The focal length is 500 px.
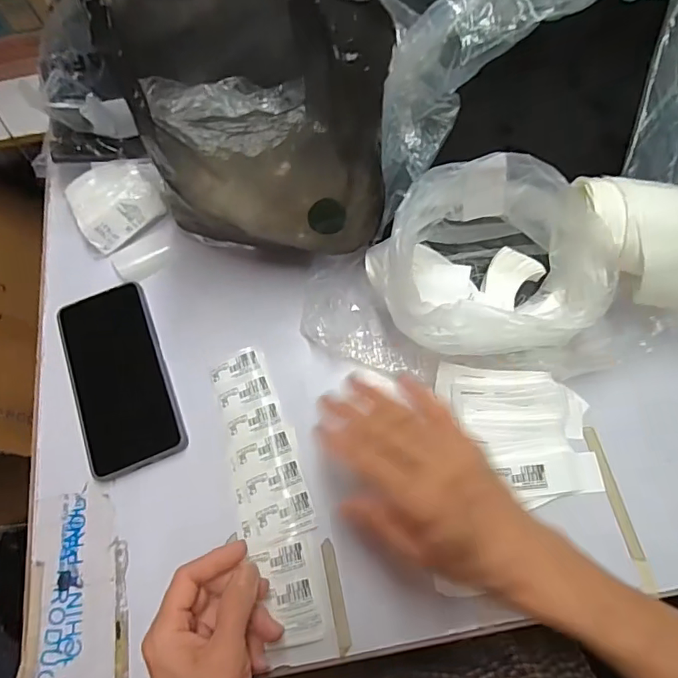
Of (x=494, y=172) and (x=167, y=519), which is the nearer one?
(x=494, y=172)

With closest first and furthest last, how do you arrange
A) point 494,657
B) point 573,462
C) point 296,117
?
point 296,117 < point 573,462 < point 494,657

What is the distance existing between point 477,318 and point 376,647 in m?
0.248

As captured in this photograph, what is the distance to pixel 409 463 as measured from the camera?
0.290 meters

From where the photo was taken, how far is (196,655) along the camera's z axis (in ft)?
0.954

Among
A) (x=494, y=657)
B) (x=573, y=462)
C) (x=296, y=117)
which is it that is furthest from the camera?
(x=494, y=657)

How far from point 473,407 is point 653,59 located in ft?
1.027

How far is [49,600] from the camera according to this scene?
37.2 cm

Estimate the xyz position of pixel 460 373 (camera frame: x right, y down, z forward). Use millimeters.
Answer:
(98, 28, 400)

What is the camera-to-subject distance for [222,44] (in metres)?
0.404

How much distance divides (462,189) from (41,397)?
0.385 m

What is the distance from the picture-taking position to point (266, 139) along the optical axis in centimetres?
33.5

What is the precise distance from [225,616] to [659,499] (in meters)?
0.386

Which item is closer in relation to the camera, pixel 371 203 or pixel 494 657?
pixel 371 203

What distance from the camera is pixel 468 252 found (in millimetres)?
423

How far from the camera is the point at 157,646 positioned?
11.48 inches

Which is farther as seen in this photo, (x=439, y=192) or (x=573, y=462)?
(x=573, y=462)

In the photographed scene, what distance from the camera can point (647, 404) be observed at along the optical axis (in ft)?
1.481

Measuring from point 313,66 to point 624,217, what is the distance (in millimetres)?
242

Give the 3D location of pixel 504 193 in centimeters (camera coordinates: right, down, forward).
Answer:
(11.9, -10.5, 35.6)

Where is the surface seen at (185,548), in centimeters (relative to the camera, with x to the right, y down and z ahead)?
(-12.1, 16.5, 39.2)

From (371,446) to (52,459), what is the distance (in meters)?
0.280

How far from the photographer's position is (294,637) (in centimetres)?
35.3
